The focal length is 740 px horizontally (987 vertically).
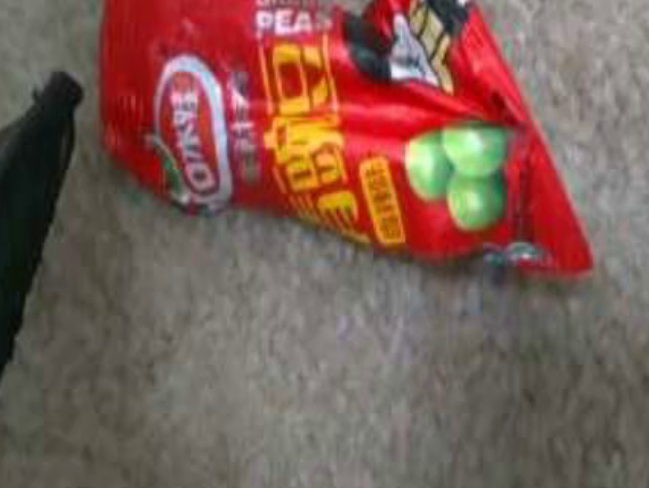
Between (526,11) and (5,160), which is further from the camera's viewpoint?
(526,11)

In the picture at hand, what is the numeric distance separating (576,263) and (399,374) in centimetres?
3.2

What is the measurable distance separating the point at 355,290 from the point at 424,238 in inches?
0.70

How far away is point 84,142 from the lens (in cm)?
13.1

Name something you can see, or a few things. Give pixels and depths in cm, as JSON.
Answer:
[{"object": "red pea snack packet", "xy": [334, 116], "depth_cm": 11.2}]

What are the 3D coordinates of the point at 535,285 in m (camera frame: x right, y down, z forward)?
(0.036, 0.005, 0.129)

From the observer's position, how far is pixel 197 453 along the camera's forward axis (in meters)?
0.123

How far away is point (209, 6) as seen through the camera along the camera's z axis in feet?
0.385

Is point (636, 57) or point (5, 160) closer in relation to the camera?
point (5, 160)

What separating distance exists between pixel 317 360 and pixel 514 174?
0.040 m

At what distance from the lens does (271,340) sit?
0.413 ft

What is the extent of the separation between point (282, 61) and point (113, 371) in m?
0.047

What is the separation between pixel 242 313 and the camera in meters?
0.126

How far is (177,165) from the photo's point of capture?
117mm

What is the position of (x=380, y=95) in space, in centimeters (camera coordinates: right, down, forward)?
(0.9, -1.7, 11.2)

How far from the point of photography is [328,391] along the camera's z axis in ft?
0.409

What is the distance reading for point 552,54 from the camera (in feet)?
0.448
